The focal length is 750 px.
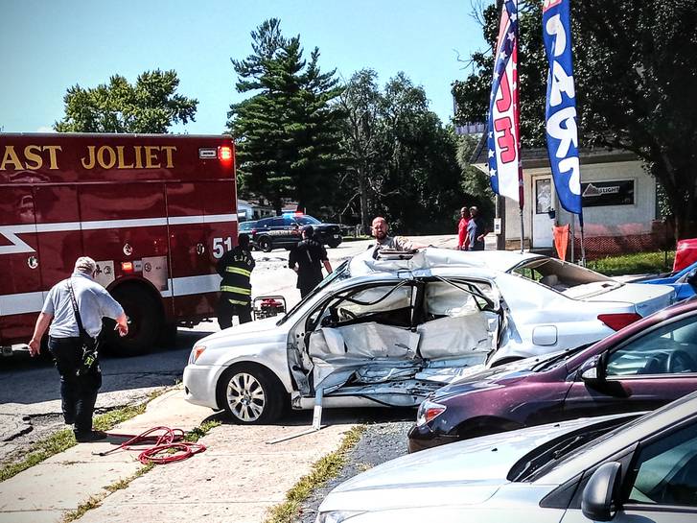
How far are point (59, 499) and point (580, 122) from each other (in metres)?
15.3

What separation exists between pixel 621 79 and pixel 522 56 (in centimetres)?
257

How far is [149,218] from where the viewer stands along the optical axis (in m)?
11.5

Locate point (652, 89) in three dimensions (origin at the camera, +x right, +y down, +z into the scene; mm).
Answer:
(6743, -3808, 16658)

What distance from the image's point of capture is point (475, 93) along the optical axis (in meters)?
20.4

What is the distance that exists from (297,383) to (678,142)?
1292 centimetres

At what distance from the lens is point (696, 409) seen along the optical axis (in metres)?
2.49

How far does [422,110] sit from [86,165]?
44506mm

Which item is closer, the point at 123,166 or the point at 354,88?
the point at 123,166

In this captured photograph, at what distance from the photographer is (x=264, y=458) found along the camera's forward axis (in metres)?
6.35

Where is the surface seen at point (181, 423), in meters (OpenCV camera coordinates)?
(-1.76, 1.71, 7.84)

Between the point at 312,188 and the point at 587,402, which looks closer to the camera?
the point at 587,402

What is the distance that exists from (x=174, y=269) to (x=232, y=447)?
5436 millimetres

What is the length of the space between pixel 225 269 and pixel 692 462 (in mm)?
9280

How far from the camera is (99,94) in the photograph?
49955 mm

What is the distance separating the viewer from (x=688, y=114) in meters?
16.3

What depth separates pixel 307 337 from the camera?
24.1 ft

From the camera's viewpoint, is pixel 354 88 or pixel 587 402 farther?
pixel 354 88

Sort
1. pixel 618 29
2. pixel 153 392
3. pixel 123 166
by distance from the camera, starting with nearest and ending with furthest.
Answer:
pixel 153 392, pixel 123 166, pixel 618 29

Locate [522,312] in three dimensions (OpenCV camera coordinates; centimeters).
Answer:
(155, 45, 665)

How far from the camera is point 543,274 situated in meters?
7.20

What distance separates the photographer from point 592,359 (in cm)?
449

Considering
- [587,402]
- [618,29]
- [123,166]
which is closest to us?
[587,402]
